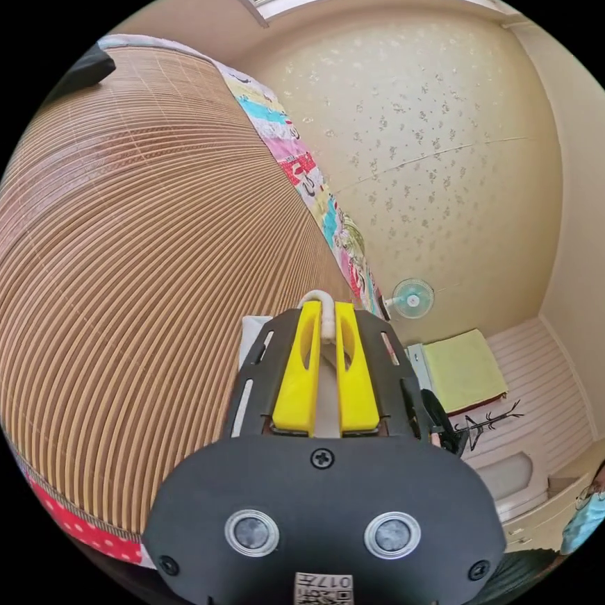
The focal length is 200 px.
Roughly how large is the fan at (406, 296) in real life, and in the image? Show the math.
Real size ≈ 38.4 cm
Opposite edges: (395, 287), (426, 313)
Apparent size = √((426 − 395)² + (313 − 287)²) = 40 px
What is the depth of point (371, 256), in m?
1.83
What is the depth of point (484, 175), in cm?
120.1
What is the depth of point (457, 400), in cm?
200.4
